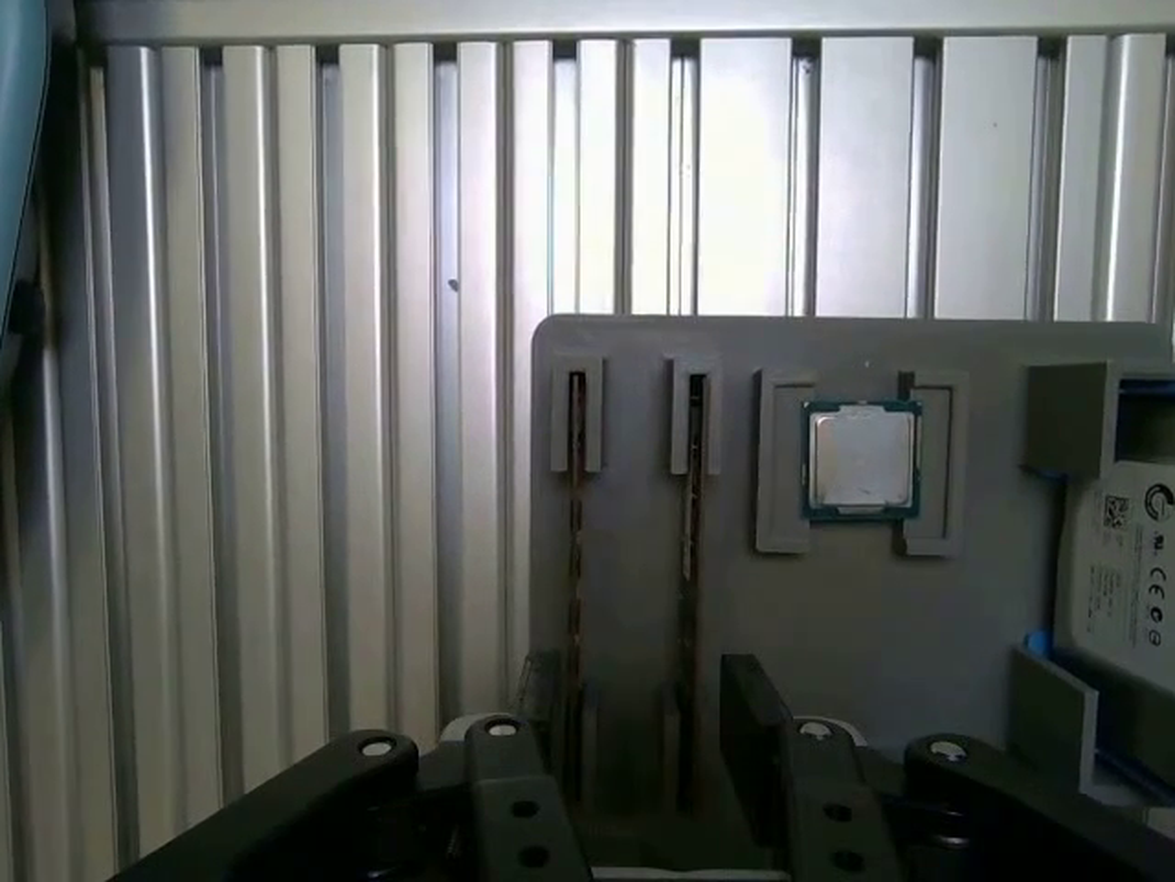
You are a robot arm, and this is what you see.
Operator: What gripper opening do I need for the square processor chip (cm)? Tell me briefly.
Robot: Width-wise, the square processor chip comes in at 3.5 centimetres.
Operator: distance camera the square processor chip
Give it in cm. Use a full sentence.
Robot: The distance from the camera to the square processor chip comes out to 22.4 centimetres.
